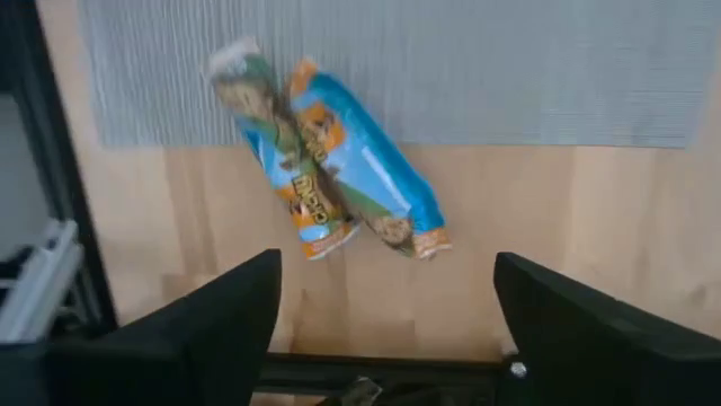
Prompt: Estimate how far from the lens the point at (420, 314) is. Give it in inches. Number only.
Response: 9.9

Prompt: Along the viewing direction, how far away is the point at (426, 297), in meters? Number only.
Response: 0.247

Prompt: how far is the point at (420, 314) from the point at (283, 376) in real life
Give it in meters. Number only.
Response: 0.114

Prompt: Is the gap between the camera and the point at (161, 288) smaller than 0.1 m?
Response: no

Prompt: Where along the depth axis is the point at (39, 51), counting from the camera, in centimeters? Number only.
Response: 23.3

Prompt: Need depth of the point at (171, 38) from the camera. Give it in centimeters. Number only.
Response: 22.0

